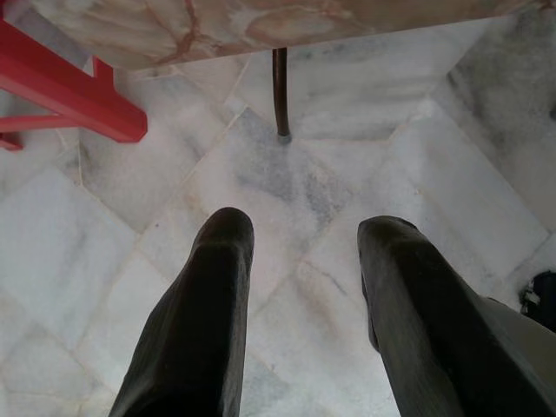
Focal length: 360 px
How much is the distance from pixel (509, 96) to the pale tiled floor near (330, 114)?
0.309 metres

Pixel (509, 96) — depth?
0.603 metres

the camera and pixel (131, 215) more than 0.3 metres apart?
Yes

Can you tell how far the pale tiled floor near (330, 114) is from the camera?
0.645 metres

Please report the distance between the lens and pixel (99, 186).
0.714 metres

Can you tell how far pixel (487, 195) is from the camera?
0.603 metres

